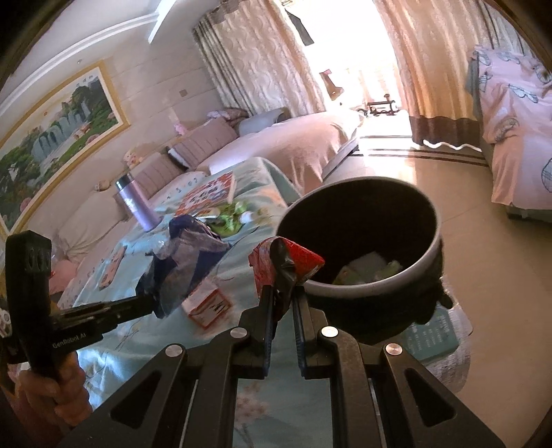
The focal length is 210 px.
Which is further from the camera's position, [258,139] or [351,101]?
[351,101]

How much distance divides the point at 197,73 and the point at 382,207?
301.9 centimetres

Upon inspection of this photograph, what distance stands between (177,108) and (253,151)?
1634mm

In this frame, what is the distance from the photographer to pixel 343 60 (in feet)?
7.282

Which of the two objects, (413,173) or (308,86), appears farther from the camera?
(308,86)

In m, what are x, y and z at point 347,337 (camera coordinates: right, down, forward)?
(0.026, 0.039, 0.074)

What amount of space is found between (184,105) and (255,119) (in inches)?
38.32

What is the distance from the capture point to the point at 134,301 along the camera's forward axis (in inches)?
6.02

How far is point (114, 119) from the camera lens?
152.2 cm

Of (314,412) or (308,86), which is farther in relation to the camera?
(308,86)

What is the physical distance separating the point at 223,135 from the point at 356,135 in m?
1.381

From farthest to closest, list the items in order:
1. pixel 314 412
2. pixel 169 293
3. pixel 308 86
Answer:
pixel 308 86 > pixel 169 293 > pixel 314 412

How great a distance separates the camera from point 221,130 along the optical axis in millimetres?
2081

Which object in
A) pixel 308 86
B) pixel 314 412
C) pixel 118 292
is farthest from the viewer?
pixel 308 86

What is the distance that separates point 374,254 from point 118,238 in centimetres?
170.3

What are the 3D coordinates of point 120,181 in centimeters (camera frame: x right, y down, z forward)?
(-47.1, -16.5, 48.1)

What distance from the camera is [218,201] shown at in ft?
1.366

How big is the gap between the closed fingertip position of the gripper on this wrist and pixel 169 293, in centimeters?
10.6

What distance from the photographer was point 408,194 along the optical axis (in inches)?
9.45

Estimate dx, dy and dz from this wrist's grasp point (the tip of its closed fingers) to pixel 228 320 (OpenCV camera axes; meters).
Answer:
(-0.057, 0.055, 0.086)

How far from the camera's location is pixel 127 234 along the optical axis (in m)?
0.657

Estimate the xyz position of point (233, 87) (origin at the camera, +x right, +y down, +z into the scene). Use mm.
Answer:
(-590, -1884, 2149)

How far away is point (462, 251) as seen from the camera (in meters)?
0.602

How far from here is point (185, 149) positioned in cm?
185.4

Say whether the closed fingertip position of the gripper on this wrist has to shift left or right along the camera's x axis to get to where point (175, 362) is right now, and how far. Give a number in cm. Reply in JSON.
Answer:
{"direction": "left", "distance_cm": 3.7}

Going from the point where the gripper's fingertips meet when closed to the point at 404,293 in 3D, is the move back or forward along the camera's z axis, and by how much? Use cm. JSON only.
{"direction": "forward", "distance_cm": 2.2}

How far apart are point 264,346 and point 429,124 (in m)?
1.894
